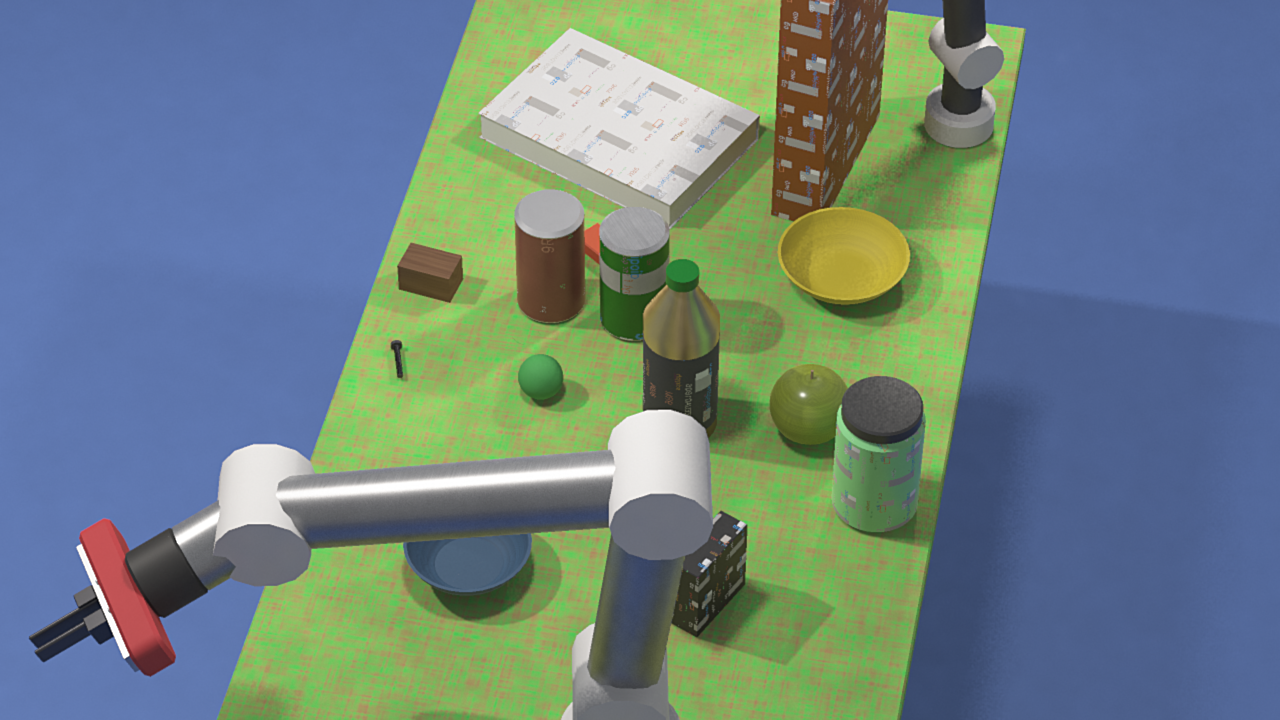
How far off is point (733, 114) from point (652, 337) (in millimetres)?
430

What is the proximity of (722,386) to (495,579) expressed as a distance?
0.318 meters

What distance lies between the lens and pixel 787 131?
3215 millimetres

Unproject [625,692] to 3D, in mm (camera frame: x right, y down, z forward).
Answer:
(-12, 273, 2728)

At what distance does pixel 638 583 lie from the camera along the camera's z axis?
2634 mm

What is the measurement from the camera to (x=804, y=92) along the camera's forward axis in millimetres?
3171

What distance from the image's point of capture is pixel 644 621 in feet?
8.754

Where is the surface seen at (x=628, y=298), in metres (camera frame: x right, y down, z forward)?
(-0.011, -0.058, 3.137)

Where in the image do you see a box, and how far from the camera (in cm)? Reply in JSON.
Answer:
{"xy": [711, 575], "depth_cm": 289.6}

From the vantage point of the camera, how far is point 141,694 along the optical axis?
371.4 centimetres

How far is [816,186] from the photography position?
3251 mm

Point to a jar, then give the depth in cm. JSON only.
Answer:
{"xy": [878, 454], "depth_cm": 293.5}

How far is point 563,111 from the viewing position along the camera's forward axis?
3358mm

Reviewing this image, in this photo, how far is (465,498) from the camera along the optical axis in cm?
262.8

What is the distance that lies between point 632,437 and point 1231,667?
137.2 cm

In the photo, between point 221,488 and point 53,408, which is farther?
point 53,408

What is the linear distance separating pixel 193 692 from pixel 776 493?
94.6cm

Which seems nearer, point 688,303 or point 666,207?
point 688,303

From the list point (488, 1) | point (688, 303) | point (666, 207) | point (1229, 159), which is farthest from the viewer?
point (1229, 159)
